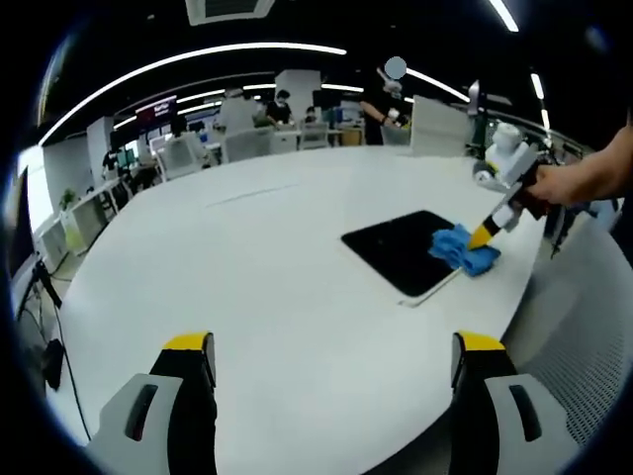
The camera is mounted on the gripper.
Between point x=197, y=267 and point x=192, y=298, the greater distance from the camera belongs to point x=197, y=267.
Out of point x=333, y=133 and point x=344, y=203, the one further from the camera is point x=333, y=133.
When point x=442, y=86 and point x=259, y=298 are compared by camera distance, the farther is point x=442, y=86.
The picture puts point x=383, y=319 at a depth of 21.1cm.
